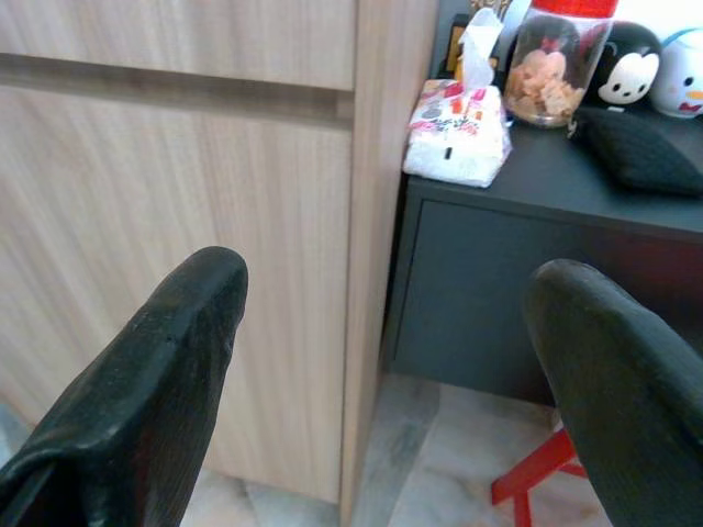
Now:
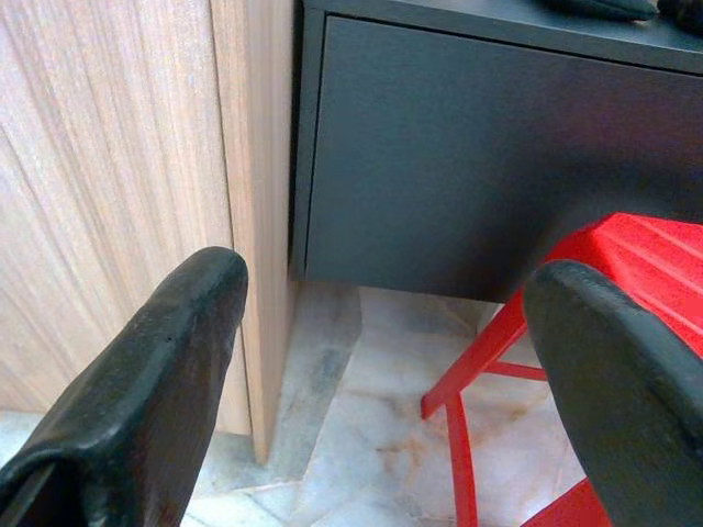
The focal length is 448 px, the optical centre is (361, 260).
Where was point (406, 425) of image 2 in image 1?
[477, 509]
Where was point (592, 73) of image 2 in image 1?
[645, 247]
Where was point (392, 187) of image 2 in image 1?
[470, 314]
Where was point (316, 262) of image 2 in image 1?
[403, 362]
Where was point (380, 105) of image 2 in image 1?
[461, 258]
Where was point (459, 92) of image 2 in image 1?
[528, 254]
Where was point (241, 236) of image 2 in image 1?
[350, 377]
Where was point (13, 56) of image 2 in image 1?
hidden
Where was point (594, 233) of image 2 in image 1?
hidden
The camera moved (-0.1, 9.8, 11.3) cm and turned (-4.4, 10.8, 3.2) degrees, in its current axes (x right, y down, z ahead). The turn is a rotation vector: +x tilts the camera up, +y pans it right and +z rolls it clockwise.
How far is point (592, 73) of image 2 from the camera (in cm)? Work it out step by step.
Match in image 1: (645, 247)
Lens distortion: small
Without the rotation = (645, 247) rotated by (4.4, -10.8, -3.2) degrees = (537, 203)
Parallax in y = 203 − 73 = 130 px
Pixels from centre = 203 − 260 = -57 px
Depth = (focal length × move down − pixels from centre × move ahead) ÷ parallax = (448 × 9.8 − (-57) × 11.3) ÷ 130 = (4390.4 − (-644.1)) ÷ 130 = 5034.5 ÷ 130 = 38.7 cm
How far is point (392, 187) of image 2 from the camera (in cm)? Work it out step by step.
Match in image 1: (470, 314)
Lens distortion: small
Without the rotation = (470, 314) rotated by (4.4, -10.8, -3.2) degrees = (385, 275)
Parallax in y = 275 − 187 = 88 px
Pixels from centre = 275 − 260 = 15 px
Depth = (focal length × move down − pixels from centre × move ahead) ÷ parallax = (448 × 9.8 − 15 × 11.3) ÷ 88 = (4390.4 − 169.5) ÷ 88 = 4220.9 ÷ 88 = 48.0 cm
